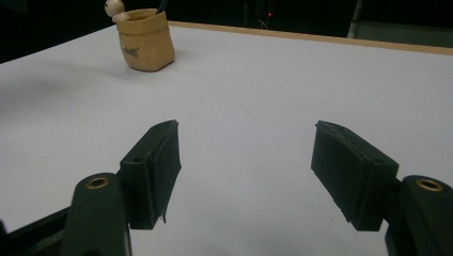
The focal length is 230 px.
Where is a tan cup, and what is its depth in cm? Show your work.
Pixel: (145, 40)
Endpoints: (121, 46), (169, 34)
Apparent span = √((169 − 121)² + (46 − 34)²) = 49 px
Real span ≈ 7.4 cm
Depth = focal length × real span ÷ apparent span = 230 × 7.4 ÷ 49 = 34.7 cm
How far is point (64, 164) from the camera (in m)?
0.22
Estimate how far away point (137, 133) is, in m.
0.24
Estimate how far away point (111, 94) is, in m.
0.32
